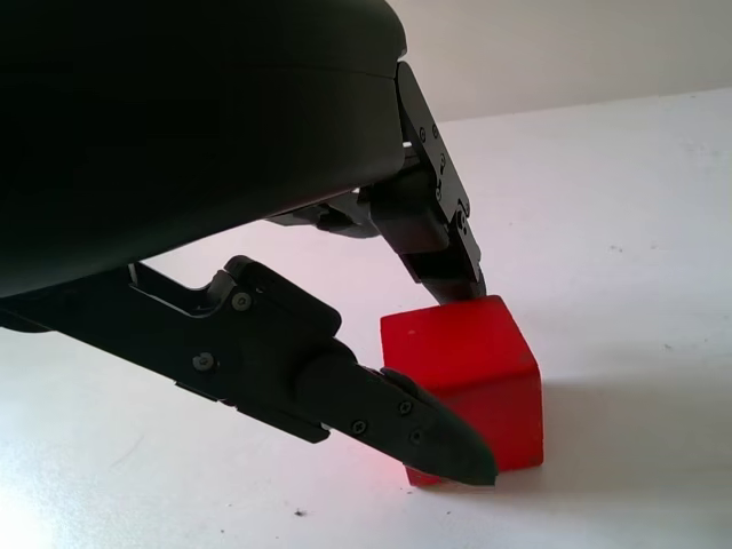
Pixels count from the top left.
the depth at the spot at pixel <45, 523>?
~18.9cm
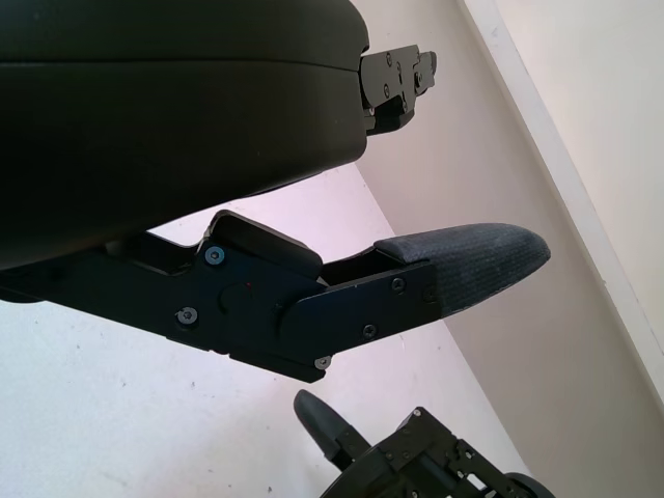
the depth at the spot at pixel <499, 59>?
~48.6cm
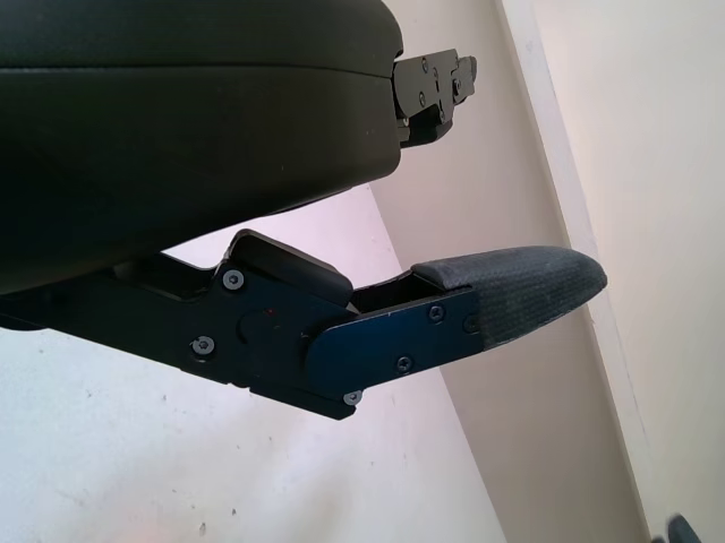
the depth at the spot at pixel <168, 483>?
~22.2cm
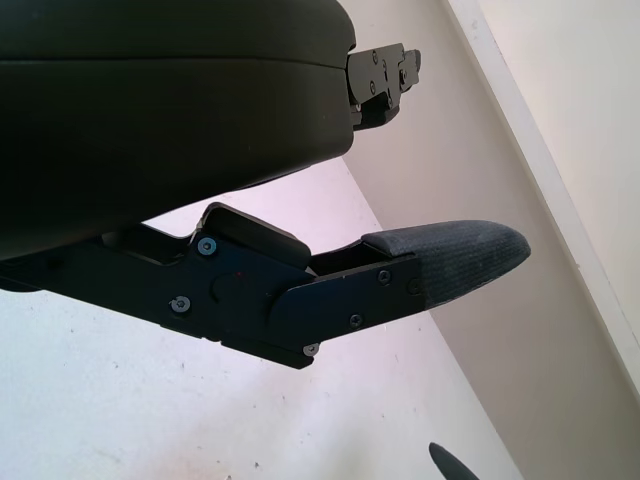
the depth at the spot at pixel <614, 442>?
~62.2cm
